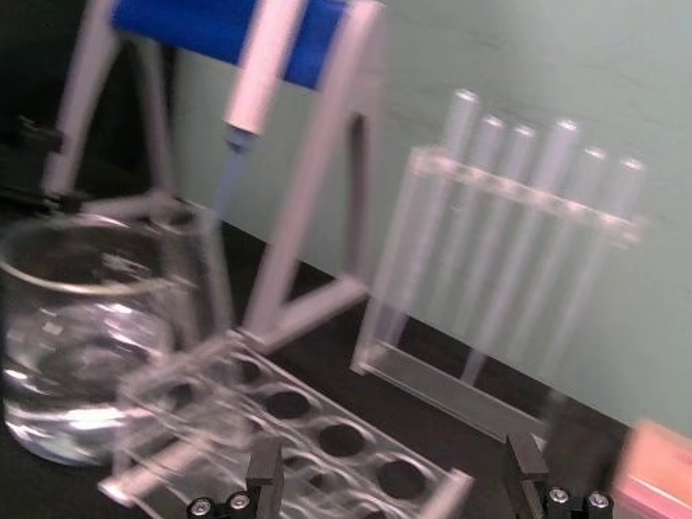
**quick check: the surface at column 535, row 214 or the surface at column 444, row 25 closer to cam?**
surface at column 535, row 214

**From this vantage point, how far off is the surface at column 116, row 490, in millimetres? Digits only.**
298

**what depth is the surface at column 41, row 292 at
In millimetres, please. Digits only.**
257

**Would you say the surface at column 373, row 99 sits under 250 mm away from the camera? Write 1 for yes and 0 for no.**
0

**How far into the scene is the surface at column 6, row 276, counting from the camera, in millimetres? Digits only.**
262

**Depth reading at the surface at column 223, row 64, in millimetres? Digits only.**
1023

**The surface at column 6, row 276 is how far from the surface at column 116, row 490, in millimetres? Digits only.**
130

